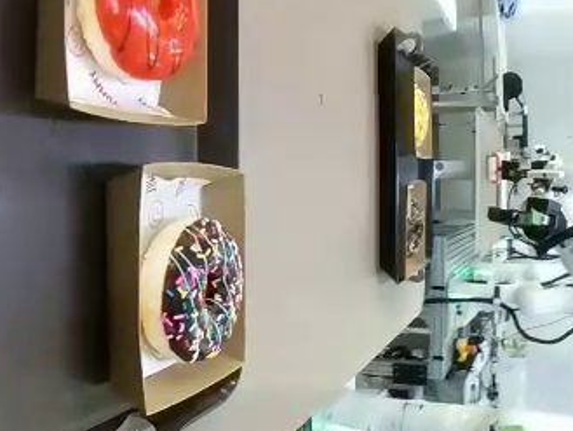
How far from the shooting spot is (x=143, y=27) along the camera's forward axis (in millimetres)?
335

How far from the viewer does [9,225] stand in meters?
0.299

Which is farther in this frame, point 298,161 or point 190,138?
point 298,161

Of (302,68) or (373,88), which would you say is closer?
(302,68)

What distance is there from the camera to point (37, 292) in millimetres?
317

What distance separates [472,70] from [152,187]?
12.591 feet

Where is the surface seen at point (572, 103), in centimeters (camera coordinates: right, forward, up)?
(216.3, 441.8, 86.7)

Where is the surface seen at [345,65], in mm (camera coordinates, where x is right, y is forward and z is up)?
(73, 772, 188)

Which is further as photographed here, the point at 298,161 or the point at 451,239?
the point at 451,239

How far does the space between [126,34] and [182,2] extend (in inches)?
2.19

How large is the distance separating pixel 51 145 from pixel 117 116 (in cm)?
4.1

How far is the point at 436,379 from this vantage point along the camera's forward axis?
8.966 ft

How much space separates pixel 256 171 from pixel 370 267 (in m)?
0.369

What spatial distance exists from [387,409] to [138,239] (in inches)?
35.39

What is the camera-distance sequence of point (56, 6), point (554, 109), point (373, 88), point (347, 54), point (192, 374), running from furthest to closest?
point (554, 109) → point (373, 88) → point (347, 54) → point (192, 374) → point (56, 6)

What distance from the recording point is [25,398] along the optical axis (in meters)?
0.304

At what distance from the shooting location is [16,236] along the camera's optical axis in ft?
0.998

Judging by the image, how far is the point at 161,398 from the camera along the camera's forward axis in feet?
1.234

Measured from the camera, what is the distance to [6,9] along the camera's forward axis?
0.955 feet

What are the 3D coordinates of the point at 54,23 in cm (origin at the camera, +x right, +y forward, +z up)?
(-12.0, 30.1, 9.9)

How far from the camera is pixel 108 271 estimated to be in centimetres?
36.0

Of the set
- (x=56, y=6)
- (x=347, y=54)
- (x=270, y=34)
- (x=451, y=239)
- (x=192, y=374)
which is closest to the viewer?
(x=56, y=6)
